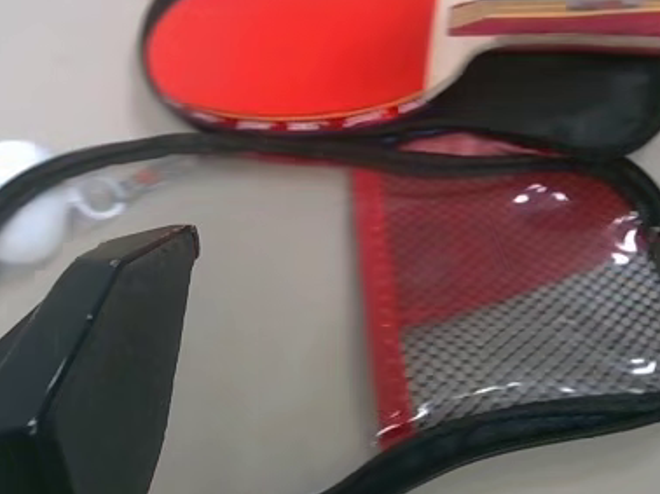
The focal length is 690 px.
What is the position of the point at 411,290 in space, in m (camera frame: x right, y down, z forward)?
(0.027, 0.014, 0.228)

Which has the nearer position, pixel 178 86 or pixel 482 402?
pixel 482 402

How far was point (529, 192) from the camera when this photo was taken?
9.43 inches

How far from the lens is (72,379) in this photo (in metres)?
0.066

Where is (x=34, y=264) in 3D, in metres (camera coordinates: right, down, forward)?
(-0.109, 0.006, 0.261)

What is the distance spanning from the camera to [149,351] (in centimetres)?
8.5

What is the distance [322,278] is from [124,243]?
0.504ft

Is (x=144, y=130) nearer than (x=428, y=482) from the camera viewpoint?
No

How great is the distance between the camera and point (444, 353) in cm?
21.1

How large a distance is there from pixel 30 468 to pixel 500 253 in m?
0.186

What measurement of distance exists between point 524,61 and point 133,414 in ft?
0.767

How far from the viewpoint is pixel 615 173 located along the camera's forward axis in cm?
23.6

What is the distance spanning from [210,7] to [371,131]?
11.6 centimetres

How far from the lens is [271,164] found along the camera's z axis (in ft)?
0.900

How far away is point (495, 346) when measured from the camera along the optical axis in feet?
0.688

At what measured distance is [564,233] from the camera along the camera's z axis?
22.9 cm

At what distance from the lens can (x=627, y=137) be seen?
0.788 feet

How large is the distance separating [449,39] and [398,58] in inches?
0.89

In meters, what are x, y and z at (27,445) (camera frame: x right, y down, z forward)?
(-0.026, 0.017, 0.062)

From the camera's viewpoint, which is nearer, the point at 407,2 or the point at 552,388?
the point at 552,388

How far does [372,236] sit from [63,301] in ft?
0.580
